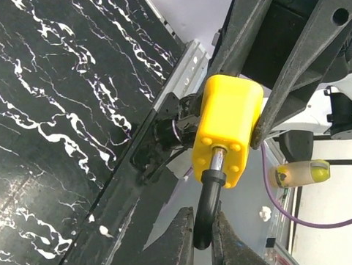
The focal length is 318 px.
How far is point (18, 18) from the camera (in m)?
0.451
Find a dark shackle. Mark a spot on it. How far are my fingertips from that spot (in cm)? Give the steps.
Where the fingertips would meet: at (202, 215), depth: about 14.9 cm
Dark shackle: at (206, 204), depth: about 12.8 cm
Ahead = object depth - fingertip depth = 12.8 - 14.9 = -2.1 cm
Right of the fingertips: about 0.2 cm
Down from the fingertips: about -0.7 cm
Straight-line distance = sqrt(ahead^2 + right^2 + down^2) = sqrt((-2.1)^2 + 0.2^2 + (-0.7)^2) = 2.2 cm
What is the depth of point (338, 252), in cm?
248.3
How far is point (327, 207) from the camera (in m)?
2.756
